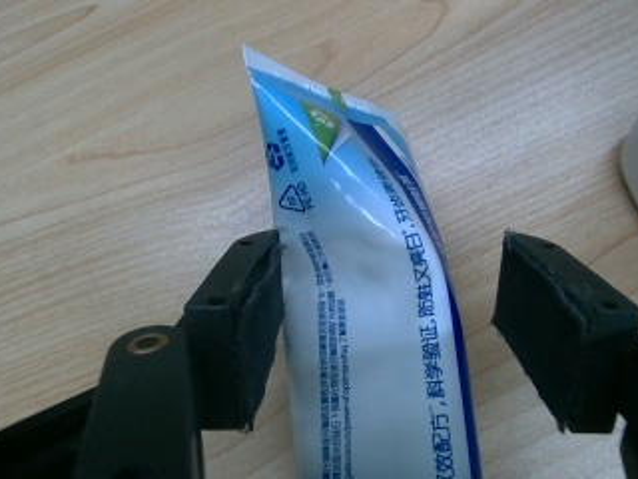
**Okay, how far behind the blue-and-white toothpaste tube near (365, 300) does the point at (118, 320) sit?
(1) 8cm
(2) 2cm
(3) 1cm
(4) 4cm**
4

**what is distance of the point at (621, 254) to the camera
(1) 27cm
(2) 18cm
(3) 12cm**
3

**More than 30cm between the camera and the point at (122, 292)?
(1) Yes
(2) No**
2

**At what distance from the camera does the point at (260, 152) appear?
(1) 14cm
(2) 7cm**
1

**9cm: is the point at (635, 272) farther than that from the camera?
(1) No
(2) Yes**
2

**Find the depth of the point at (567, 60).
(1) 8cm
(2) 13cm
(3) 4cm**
2

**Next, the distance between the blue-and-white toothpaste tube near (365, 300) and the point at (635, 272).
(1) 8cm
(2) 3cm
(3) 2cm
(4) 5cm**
1

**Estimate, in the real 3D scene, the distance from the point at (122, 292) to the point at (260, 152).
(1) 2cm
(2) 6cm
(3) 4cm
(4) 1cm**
2

